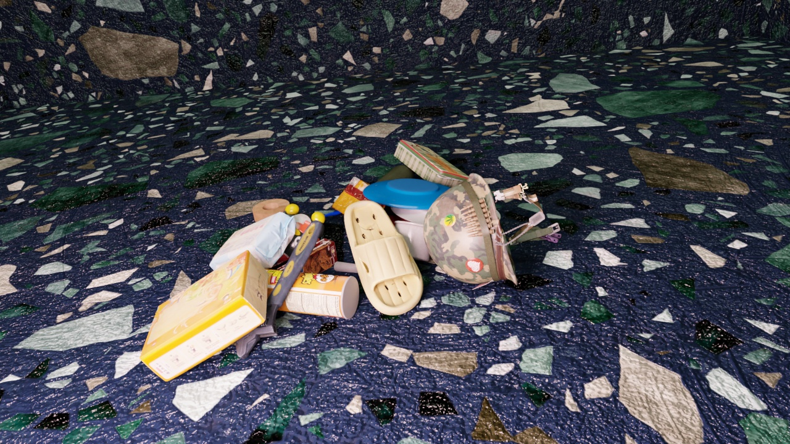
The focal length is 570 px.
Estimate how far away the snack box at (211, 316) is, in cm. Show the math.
Opposite edges: (140, 357), (267, 278)
True size ~ 24.7 cm
Size in the image = sqrt((267 - 140)**2 + (357 - 278)**2) = 150 px
Distance from the camera = focal length * true size / size in the image = 570 * 24.7 / 150 = 93.9 cm
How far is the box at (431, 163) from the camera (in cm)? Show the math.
Opposite edges: (398, 142), (459, 184)
True size ~ 19.3 cm
Size in the image = sqrt((459 - 398)**2 + (184 - 142)**2) = 74 px
Distance from the camera = focal length * true size / size in the image = 570 * 19.3 / 74 = 148.7 cm
